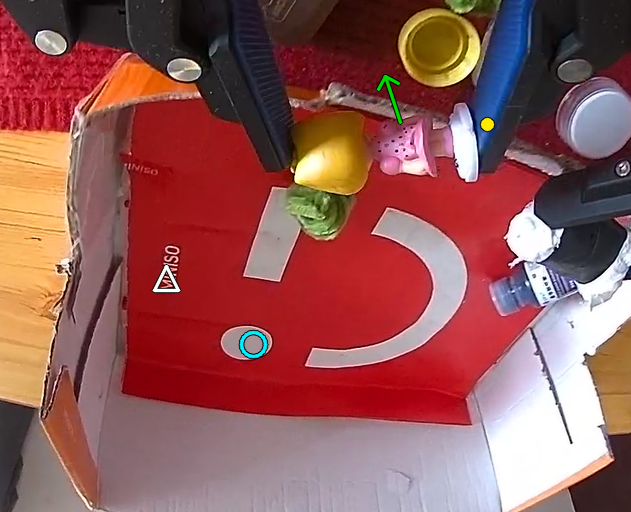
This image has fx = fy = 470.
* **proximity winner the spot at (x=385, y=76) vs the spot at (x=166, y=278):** spot at (x=385, y=76)
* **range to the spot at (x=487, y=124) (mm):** 96
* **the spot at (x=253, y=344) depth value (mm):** 293
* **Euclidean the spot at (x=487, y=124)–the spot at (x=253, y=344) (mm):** 228
